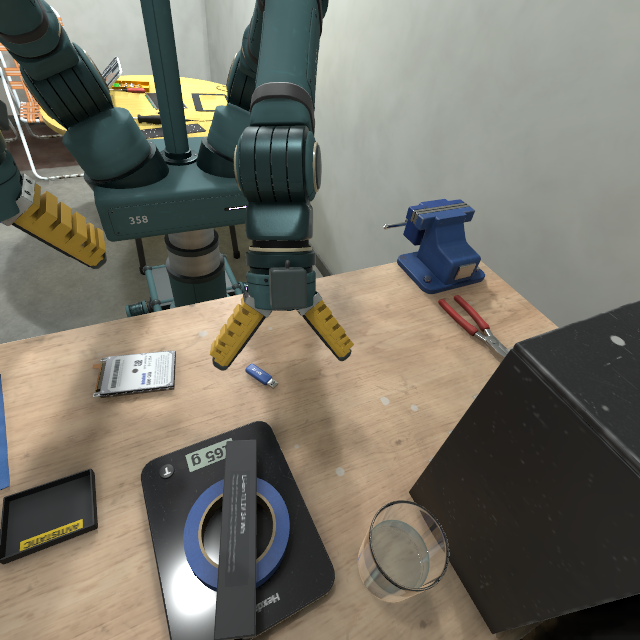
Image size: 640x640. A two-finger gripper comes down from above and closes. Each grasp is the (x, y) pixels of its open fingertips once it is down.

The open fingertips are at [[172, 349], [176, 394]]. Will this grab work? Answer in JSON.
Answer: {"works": false, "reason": "slips"}

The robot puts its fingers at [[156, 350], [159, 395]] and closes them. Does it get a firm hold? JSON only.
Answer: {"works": true}

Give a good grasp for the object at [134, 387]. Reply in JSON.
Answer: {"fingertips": [[130, 400], [136, 352]]}

